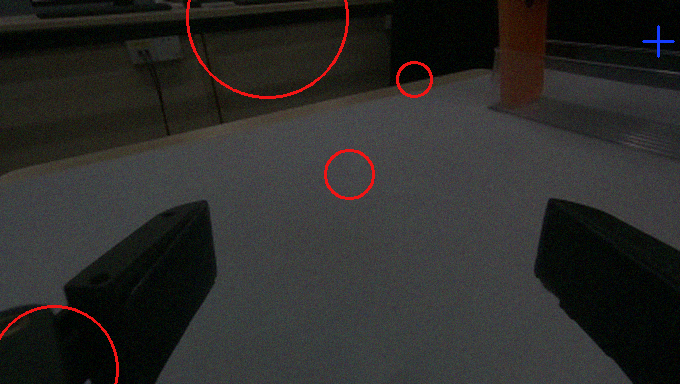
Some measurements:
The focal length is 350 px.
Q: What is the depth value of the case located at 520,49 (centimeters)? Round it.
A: 42
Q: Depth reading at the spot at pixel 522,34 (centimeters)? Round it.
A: 42
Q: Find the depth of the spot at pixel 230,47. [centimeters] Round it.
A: 139
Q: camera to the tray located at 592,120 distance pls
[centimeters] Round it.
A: 36
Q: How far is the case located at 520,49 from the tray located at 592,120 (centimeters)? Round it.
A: 13
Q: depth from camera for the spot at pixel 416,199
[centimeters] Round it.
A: 28
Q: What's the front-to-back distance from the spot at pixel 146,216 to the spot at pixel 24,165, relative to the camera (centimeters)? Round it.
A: 89
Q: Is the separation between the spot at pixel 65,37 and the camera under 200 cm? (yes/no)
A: yes
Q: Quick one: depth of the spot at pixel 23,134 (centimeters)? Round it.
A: 112
